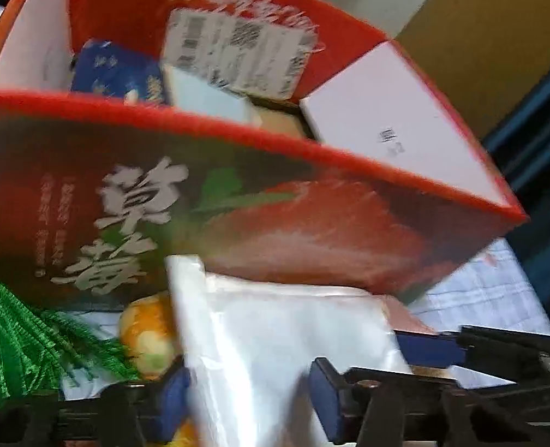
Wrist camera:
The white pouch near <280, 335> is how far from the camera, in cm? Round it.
17 cm or so.
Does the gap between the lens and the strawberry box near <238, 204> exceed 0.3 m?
No
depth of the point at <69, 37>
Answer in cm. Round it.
Its depth is about 27 cm.
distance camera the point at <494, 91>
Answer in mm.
About 752 mm.
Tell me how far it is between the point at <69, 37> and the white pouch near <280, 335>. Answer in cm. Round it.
Somewhere around 27 cm.
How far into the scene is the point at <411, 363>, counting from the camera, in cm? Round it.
Approximately 22 cm.
